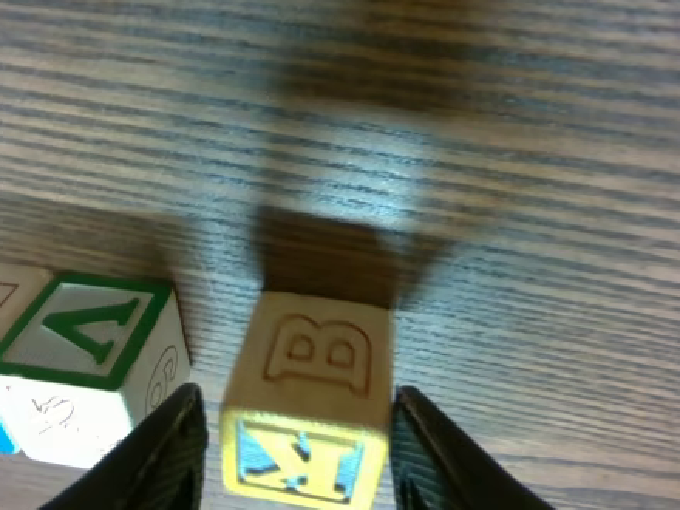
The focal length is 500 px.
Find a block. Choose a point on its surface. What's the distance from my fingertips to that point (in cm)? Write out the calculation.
Where the fingertips would meet: pixel (294, 413), depth ≈ 9.5 cm
Block: pixel (305, 408), depth ≈ 8.3 cm
Ahead = object depth - fingertip depth = 8.3 - 9.5 = -1.2 cm
Right of the fingertips ≈ 0.2 cm
Down from the fingertips ≈ -0.5 cm
Distance = √(ahead² + right² + down²) = √((-1.2)² + 0.2² + (-0.5)²) = 1.3 cm
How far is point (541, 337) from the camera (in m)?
0.11
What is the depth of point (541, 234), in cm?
9.2
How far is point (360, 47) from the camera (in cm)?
7.9
